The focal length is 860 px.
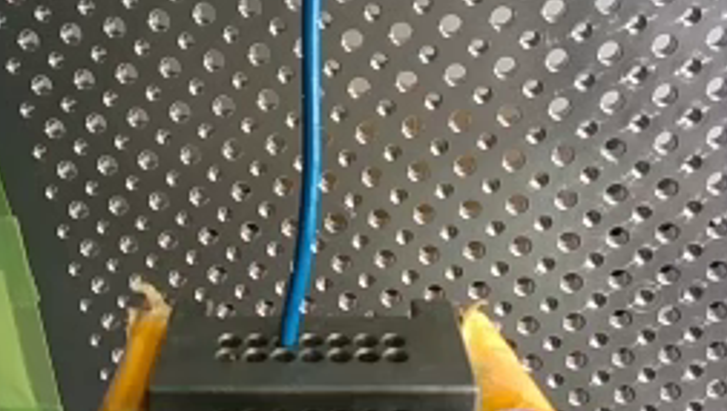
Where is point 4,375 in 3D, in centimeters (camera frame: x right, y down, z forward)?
(-18.7, 8.8, 43.7)

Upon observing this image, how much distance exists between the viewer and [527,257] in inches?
15.34

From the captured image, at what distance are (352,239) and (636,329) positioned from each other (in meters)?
0.13

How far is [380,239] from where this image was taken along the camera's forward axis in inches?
15.41

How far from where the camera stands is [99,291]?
1.359ft

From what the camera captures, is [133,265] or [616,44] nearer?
[616,44]

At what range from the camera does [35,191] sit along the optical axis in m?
0.40

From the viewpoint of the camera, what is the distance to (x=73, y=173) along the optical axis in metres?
0.39

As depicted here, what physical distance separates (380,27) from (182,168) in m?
0.11

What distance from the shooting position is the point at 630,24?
0.35 m

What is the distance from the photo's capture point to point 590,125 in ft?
1.21

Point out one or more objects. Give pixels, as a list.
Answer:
- blue cable (311, 116)
- connector (317, 400)

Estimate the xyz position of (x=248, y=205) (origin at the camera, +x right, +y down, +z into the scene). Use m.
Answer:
(-0.052, 0.000, 0.390)

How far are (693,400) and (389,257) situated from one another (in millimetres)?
155

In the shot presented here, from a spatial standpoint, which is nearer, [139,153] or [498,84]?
[498,84]

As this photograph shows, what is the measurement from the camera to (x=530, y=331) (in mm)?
404

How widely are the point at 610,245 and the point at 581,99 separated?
6.7 centimetres
